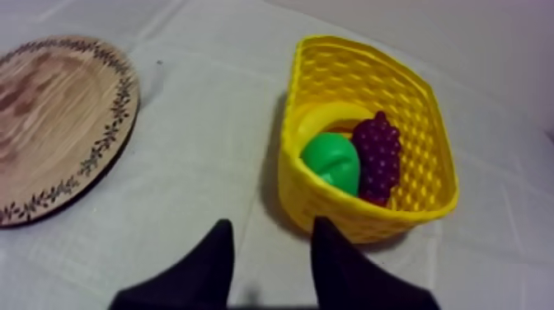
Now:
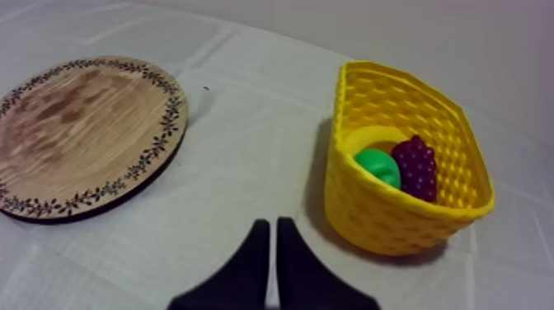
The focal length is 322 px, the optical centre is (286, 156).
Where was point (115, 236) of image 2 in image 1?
[73, 237]
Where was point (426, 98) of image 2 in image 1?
[393, 73]
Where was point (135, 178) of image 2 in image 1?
[88, 174]
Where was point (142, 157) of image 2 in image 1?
[93, 150]
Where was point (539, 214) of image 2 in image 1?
[510, 192]
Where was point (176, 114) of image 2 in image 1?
[127, 97]
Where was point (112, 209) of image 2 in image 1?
[68, 208]
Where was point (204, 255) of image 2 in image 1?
[159, 251]
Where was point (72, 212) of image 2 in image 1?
[31, 216]
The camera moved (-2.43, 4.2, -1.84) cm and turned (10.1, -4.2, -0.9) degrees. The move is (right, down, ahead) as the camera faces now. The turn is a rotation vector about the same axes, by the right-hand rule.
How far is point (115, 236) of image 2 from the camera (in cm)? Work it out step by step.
In image 1: (73, 237)
Lens distortion: too large to triangulate
Estimated depth ≈ 26.3 cm
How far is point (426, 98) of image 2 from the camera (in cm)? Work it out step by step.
In image 1: (393, 73)
Lens distortion: too large to triangulate
Estimated depth ≈ 39.1 cm
